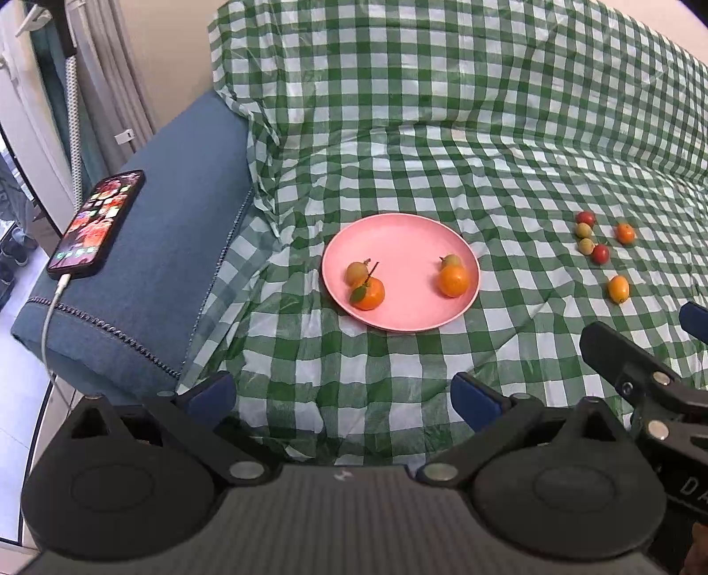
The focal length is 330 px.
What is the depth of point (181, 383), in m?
0.290
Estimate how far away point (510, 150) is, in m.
0.606
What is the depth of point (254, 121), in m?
0.486
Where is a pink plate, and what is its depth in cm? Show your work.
Pixel: (407, 241)
Endpoints: (321, 272), (480, 272)
Size in the image = 480 - 321 = 159 px
Real size ~ 20.0 cm
Distance = focal length * real size / size in the image = 330 * 20.0 / 159 = 41.5 cm
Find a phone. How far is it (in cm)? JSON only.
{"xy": [98, 224], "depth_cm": 26.6}
